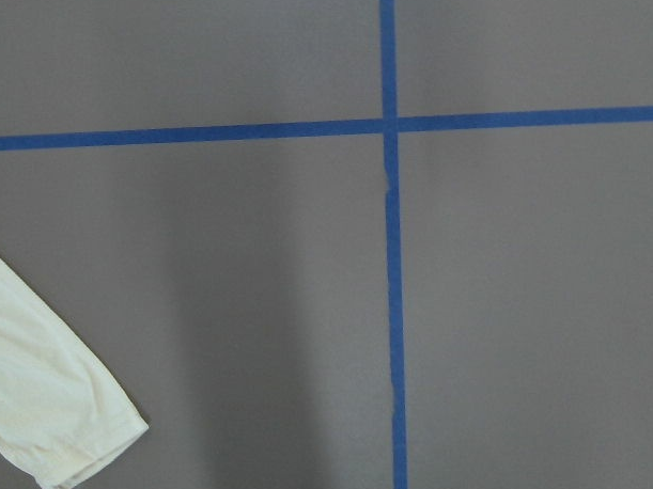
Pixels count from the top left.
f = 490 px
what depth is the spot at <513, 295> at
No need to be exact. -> Approximately 34 centimeters.
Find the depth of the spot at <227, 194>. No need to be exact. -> Approximately 35 centimeters.
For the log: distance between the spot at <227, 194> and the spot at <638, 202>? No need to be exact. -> Approximately 28 centimeters.
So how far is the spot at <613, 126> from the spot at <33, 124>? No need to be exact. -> Approximately 40 centimeters.
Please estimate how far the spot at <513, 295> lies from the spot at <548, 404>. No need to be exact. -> Approximately 8 centimeters.
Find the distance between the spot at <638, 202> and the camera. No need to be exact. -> Approximately 33 centimeters.
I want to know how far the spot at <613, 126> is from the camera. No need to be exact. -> Approximately 33 centimeters.
